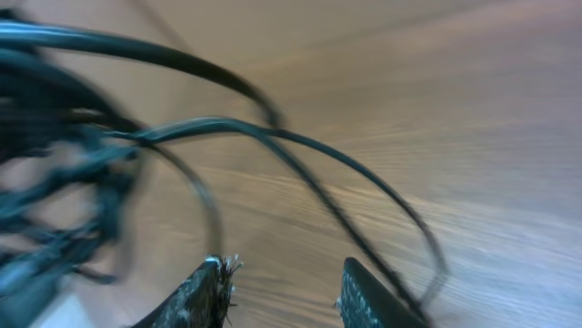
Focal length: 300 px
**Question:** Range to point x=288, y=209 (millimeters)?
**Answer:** 509

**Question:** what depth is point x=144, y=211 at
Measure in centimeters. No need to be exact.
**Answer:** 81

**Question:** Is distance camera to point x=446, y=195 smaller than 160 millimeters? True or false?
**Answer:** false

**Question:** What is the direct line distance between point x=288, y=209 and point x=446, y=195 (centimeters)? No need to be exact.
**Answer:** 25

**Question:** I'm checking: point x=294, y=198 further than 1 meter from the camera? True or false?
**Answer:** false

